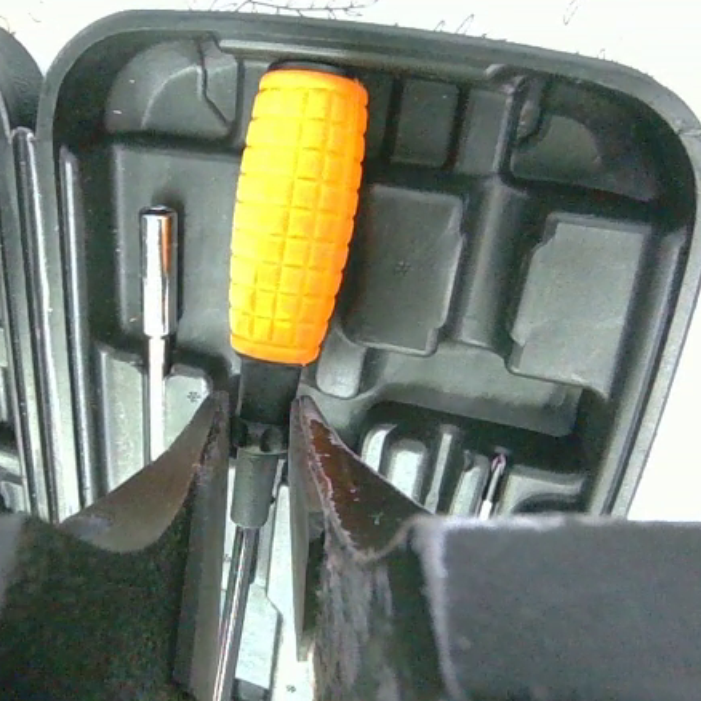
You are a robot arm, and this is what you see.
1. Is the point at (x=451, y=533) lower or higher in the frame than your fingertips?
In the frame, the point at (x=451, y=533) appears lower than the fingertips.
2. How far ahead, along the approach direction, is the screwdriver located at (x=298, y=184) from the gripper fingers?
1.0 inches in the pointing direction.
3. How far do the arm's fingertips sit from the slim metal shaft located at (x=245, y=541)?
Around 2.2 inches to the slim metal shaft located at (x=245, y=541).
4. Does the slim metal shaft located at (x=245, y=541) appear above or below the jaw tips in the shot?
The slim metal shaft located at (x=245, y=541) appears below the jaw tips in the shot.
